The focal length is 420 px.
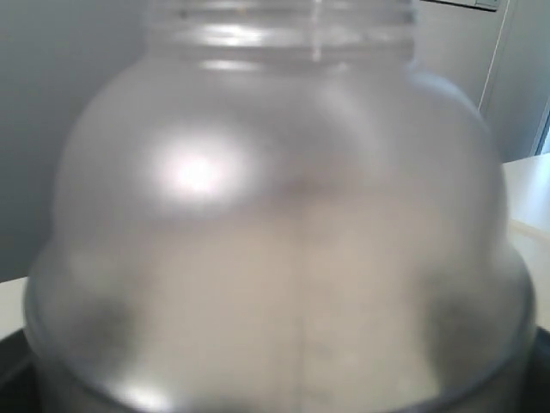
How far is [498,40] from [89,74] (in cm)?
144.2

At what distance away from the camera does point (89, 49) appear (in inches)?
29.96

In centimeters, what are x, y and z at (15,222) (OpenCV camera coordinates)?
(-48.4, 6.6, 80.1)

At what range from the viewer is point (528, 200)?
2.947 feet

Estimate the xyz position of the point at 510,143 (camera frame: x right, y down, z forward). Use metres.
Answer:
(1.068, -0.198, 1.923)

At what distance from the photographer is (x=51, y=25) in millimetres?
716

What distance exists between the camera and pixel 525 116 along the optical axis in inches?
75.41

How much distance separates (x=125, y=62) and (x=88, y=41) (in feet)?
0.23

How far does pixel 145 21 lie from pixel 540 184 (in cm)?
94.3

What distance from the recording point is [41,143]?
0.78 m

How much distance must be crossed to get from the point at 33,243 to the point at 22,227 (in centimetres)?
4.2

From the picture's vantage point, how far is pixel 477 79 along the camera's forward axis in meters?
1.57

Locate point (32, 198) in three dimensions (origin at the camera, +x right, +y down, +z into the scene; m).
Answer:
(-0.453, 0.021, 0.802)

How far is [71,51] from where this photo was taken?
2.449ft

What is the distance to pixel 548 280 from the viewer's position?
1.987 ft

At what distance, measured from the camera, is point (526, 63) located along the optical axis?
5.738ft

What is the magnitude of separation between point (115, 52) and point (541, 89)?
188.3 cm

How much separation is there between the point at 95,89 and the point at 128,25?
131mm
